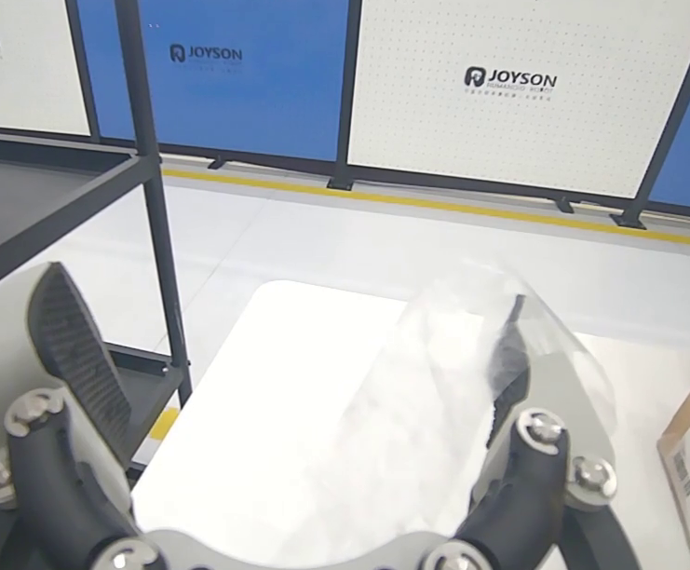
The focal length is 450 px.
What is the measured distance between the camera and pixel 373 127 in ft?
7.524

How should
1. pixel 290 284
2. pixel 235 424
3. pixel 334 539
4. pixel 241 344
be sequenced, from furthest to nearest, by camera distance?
pixel 290 284, pixel 241 344, pixel 235 424, pixel 334 539

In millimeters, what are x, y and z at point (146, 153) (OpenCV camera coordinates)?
(-230, -155, 493)

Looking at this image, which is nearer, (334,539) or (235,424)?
(334,539)

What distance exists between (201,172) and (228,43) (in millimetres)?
710

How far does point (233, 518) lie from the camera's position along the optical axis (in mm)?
281

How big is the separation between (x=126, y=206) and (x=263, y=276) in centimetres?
89.3

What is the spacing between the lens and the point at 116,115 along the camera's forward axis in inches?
92.44

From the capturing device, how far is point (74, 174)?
49.0 centimetres

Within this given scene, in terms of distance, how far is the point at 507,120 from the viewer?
2226 millimetres

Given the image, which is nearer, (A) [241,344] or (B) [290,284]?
(A) [241,344]

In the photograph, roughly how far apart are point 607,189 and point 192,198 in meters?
2.085

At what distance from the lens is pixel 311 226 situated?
79.93 inches

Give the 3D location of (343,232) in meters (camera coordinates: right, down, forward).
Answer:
(-0.007, -0.236, 2.012)

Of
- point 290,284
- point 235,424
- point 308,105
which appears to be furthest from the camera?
point 308,105

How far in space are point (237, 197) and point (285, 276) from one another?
78.1 cm

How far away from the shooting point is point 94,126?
2386 mm

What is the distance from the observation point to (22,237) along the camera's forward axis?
33.3cm

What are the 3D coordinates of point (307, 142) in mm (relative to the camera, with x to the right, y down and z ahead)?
(-195, -763, 2360)

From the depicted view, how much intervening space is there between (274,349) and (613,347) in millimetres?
331

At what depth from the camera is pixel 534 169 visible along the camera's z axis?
7.675 ft

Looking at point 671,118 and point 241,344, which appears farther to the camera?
point 671,118

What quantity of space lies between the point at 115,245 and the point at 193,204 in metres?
0.502
